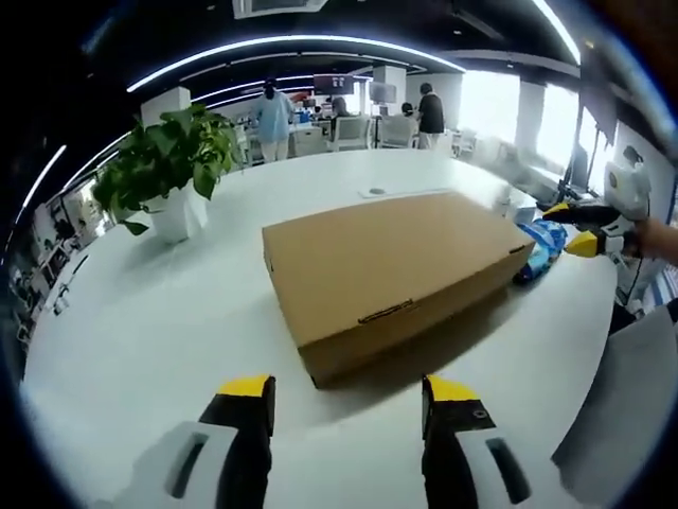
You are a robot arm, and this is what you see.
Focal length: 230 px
| lens-to-spot at pixel (466, 247) distance (cm) | 19.5 |
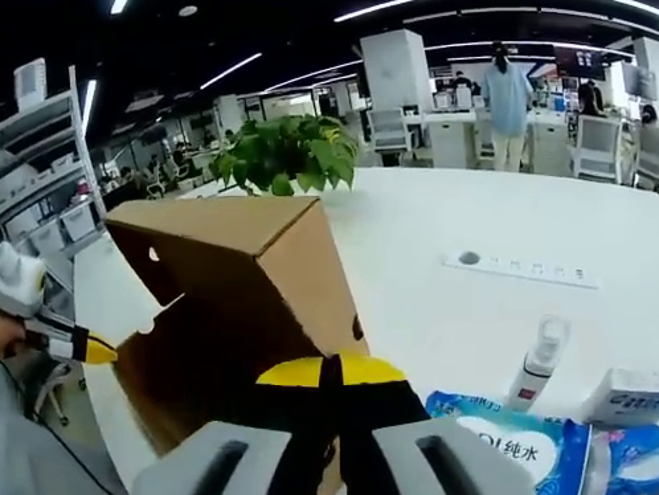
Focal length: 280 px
| lens-to-spot at pixel (473, 90) distance (cm) | 417.2 |
